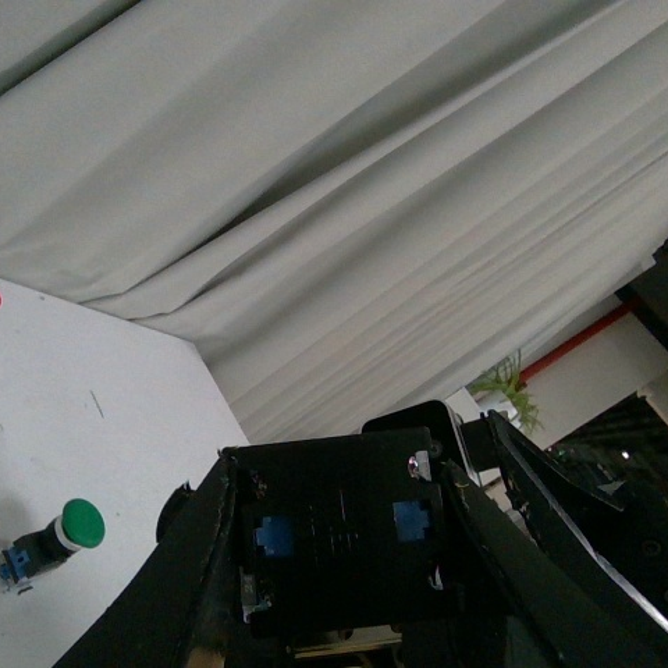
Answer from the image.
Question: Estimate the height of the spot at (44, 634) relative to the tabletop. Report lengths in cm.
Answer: 0.0

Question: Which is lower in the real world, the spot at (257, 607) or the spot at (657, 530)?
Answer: spot at (257, 607)

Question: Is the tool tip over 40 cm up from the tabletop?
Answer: No.

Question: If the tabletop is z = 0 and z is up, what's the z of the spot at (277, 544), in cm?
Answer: 30.4

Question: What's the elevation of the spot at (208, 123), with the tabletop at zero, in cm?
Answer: 29.2

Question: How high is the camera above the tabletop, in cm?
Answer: 34.0

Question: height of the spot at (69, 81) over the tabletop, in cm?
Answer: 23.5

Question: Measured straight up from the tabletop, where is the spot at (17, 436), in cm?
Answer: 0.0

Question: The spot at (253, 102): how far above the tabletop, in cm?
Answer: 34.0

